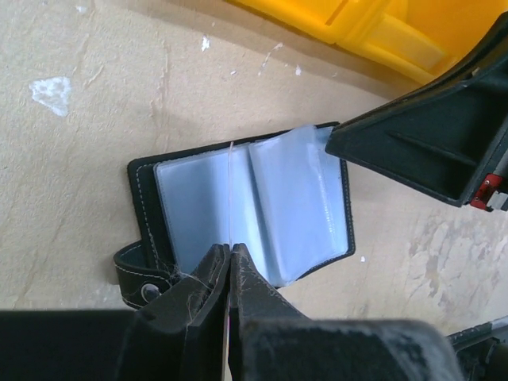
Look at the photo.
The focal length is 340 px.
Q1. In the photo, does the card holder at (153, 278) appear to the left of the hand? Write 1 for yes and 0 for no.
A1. 1

